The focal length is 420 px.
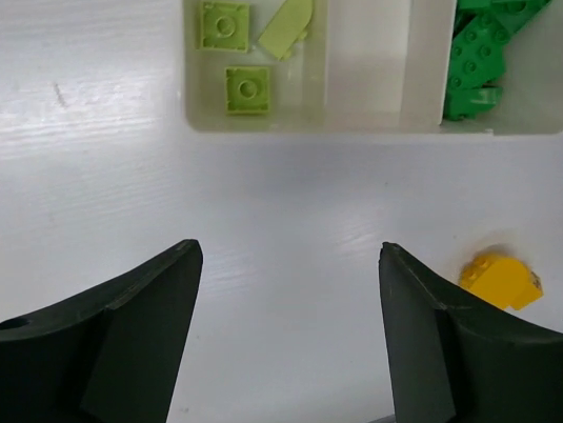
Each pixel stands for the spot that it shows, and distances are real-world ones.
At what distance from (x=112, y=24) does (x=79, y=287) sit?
203mm

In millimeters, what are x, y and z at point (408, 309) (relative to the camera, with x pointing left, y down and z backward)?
(-31, 24, -100)

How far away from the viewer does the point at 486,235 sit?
401mm

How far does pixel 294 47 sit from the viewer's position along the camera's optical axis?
1.019ft

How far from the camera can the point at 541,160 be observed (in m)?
0.39

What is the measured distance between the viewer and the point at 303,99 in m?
0.33

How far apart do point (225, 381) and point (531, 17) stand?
0.39 m

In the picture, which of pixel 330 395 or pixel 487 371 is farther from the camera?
pixel 330 395

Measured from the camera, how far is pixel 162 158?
0.32 metres

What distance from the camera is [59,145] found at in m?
0.30

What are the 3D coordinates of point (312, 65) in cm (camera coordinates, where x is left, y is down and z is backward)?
(-2.2, -10.5, -29.5)

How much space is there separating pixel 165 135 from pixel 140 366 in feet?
0.80

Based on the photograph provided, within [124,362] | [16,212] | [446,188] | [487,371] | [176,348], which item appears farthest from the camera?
[446,188]

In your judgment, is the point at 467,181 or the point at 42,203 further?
the point at 467,181

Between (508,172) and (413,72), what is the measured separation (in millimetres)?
149

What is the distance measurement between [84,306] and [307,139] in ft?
0.88

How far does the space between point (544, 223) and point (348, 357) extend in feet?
0.80

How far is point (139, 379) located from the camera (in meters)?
0.10

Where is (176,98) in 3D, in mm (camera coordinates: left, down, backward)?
(78, -84, -310)

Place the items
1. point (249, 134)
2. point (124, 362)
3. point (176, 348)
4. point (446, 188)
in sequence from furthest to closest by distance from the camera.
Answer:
1. point (446, 188)
2. point (249, 134)
3. point (176, 348)
4. point (124, 362)

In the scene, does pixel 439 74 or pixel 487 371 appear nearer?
pixel 487 371

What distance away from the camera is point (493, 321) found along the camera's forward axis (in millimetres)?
76

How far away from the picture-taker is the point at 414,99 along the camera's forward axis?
320 millimetres
